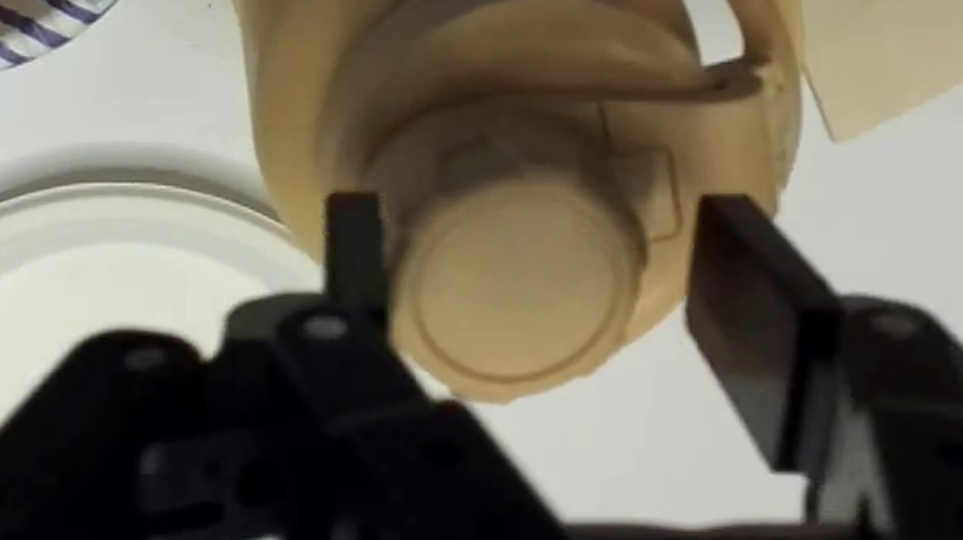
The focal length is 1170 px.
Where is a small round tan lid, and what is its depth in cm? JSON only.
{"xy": [523, 251], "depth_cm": 16.8}
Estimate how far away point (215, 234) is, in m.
0.438
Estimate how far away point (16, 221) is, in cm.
42.5
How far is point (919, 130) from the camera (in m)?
0.464
